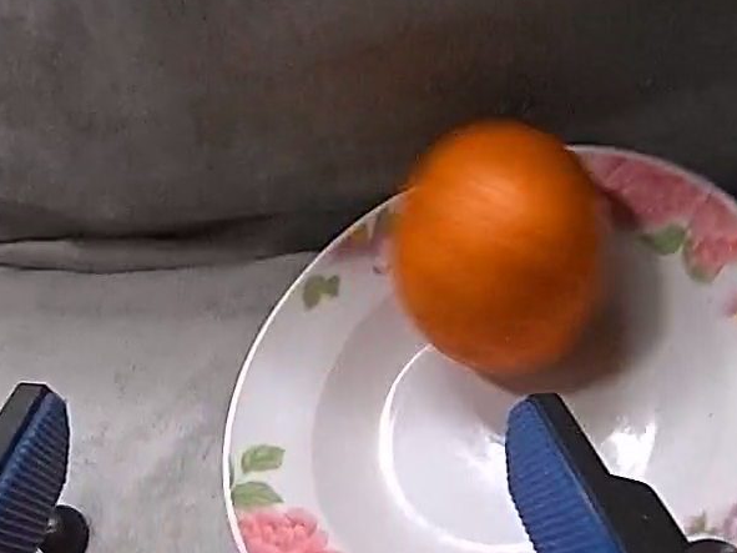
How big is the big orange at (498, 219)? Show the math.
True size ≈ 7.2 cm
Edge pixels: (498, 121), (498, 373)
Size in pixels = 373 - 121 = 252 px
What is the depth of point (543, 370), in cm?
23.0
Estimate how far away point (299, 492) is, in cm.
22.9
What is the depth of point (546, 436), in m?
0.093
